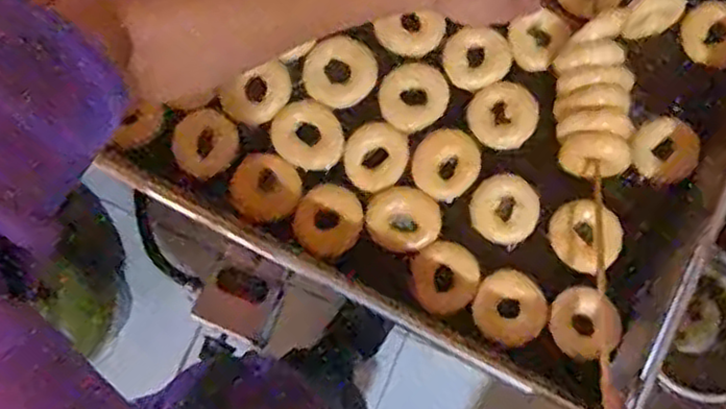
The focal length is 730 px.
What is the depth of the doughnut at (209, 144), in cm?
80.7
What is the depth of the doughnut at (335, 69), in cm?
82.1
